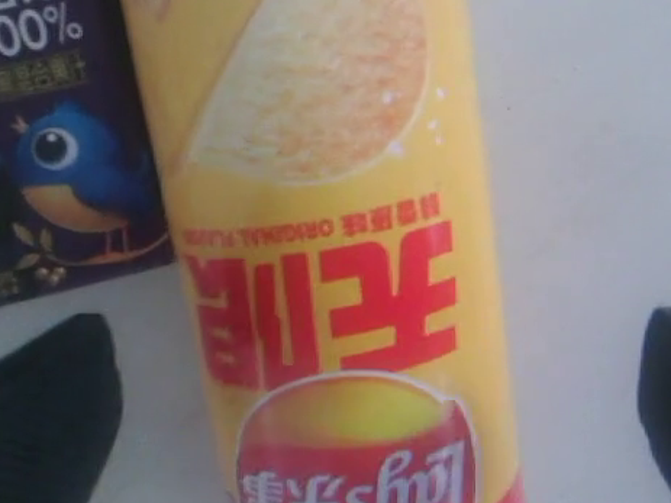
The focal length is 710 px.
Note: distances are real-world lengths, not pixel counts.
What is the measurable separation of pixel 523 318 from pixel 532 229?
2.5cm

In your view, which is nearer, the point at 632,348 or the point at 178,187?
the point at 178,187

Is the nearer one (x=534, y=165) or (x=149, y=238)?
(x=149, y=238)

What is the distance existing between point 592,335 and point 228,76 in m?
0.14

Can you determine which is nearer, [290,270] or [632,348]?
[290,270]

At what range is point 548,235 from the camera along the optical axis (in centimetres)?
19.6

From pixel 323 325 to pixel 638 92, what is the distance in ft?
0.41

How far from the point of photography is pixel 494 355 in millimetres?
140

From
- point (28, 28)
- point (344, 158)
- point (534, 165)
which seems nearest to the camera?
point (344, 158)

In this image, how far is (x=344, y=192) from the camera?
11.9cm

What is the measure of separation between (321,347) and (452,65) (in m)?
0.06

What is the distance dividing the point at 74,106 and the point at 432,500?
102mm

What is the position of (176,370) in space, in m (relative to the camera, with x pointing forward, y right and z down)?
(0.189, -0.041, 0.030)

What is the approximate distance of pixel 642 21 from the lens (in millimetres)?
188

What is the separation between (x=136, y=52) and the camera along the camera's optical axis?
12.9 centimetres

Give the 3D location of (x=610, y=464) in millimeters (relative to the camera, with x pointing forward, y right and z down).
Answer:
(78, 30, 23)

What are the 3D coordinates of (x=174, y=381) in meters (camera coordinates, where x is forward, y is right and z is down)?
(0.189, -0.041, 0.033)

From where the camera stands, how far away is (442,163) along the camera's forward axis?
12.6 cm

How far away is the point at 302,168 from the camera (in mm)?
118

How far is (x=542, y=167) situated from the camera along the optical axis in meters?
0.19

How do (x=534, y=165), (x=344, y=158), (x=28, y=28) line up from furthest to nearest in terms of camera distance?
1. (x=534, y=165)
2. (x=28, y=28)
3. (x=344, y=158)

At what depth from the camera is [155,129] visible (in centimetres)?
13.0

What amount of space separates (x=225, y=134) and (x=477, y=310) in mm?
57
